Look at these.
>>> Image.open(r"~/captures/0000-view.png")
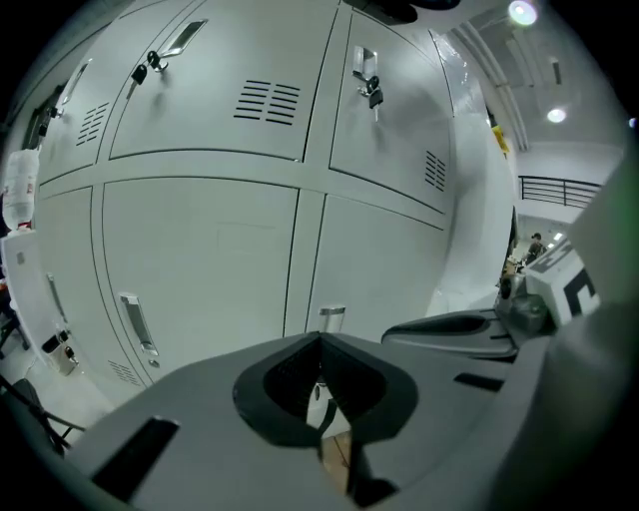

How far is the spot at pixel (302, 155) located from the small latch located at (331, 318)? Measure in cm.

About 22.4 cm

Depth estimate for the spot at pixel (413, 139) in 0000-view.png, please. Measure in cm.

About 18.7 cm

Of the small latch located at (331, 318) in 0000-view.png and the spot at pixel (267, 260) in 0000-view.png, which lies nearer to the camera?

The spot at pixel (267, 260) in 0000-view.png

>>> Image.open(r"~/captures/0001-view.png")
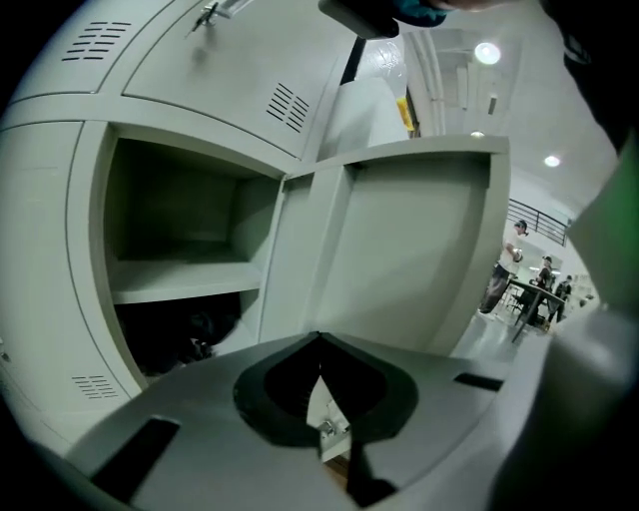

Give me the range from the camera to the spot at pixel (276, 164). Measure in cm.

About 20.1 cm

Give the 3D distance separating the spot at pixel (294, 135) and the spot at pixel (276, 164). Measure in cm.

About 6.0 cm

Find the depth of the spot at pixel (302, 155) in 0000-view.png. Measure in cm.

About 15.1 cm

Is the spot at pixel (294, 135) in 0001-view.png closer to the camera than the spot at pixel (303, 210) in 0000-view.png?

Nope

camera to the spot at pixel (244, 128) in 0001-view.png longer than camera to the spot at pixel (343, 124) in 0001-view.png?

Nope

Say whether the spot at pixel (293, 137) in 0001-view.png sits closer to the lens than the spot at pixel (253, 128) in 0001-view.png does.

Nope

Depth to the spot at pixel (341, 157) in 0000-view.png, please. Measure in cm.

About 16.5 cm

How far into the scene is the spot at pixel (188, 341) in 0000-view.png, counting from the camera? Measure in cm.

About 15.3 cm

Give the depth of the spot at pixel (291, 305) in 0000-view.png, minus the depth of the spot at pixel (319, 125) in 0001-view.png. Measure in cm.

-3.3 cm

